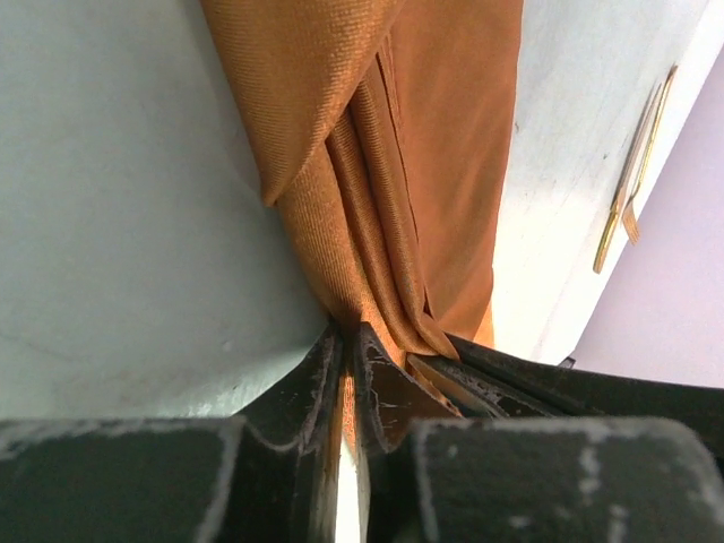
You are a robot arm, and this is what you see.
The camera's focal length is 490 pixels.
Distance between point column 371, row 145 and point column 507, row 306 please
I need it in m. about 0.221 m
For this image, determine the depth of point column 371, row 145. I need it in m. about 0.112 m
Which one is more distant from the lens: point column 9, row 151 or point column 500, row 226? point column 500, row 226
